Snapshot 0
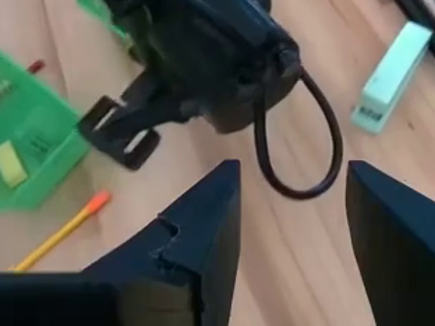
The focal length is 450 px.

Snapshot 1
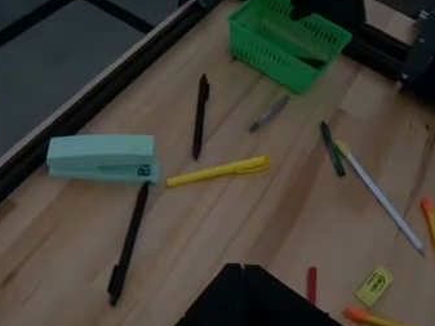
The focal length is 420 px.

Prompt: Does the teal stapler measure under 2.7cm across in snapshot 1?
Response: no

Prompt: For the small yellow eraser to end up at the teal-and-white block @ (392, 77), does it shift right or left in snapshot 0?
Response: right

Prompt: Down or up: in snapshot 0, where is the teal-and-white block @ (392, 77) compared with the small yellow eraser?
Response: up

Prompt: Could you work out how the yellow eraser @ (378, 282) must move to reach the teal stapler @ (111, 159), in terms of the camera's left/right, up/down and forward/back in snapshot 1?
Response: left by 29.1cm; up by 13.4cm; back by 2.3cm

